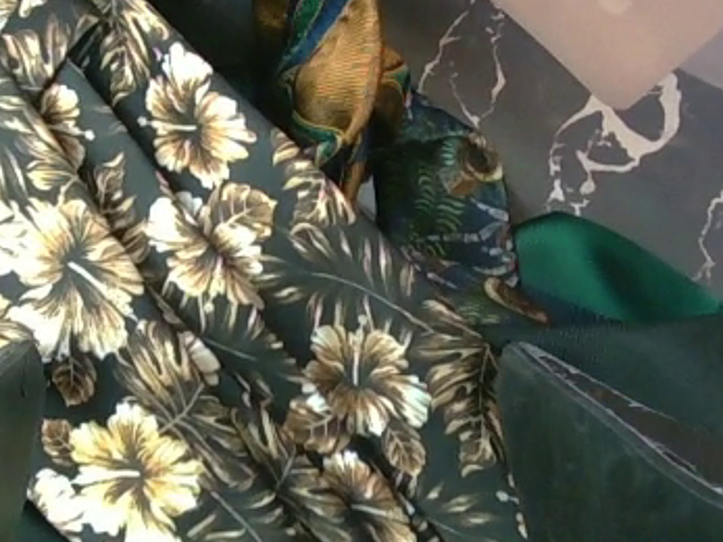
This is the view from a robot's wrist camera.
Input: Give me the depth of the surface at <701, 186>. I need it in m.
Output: 0.228 metres
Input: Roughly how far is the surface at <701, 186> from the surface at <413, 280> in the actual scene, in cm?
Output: 11.4 centimetres
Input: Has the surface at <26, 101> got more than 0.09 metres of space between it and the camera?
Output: Yes
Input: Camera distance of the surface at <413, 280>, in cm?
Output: 15.3 centimetres
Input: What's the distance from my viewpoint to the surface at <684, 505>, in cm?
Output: 8.6 centimetres
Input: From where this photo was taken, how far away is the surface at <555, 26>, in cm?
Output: 16.6 centimetres
